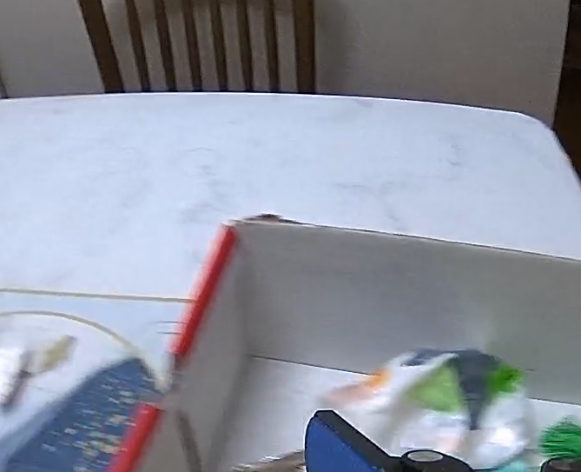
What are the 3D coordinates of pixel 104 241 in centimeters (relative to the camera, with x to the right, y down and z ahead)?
(-14.8, 0.4, 50.7)

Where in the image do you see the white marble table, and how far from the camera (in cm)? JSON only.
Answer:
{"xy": [115, 173], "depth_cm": 57.9}

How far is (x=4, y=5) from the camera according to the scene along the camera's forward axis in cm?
128.1

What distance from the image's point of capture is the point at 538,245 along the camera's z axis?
1.604 ft

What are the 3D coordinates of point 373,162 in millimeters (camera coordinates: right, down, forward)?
(75, -64, 572)

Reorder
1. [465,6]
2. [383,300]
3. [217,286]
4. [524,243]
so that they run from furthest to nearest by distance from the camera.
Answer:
[465,6], [524,243], [383,300], [217,286]

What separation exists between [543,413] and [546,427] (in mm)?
10

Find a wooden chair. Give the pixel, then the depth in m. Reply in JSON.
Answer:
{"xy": [199, 13], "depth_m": 1.219}

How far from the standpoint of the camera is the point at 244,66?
1.252 m

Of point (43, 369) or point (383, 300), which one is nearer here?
point (383, 300)

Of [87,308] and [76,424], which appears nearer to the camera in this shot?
[76,424]

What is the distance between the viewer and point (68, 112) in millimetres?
673

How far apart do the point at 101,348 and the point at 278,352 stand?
12.2 centimetres

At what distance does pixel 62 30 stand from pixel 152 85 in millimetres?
252

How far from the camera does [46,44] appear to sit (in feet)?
4.412

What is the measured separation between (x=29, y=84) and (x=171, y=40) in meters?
0.407

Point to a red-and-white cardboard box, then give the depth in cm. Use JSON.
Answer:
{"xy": [481, 286], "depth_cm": 33.9}

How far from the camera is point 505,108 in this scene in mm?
1406

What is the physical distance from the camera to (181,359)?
11.31 inches

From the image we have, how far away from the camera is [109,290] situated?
46.4 centimetres
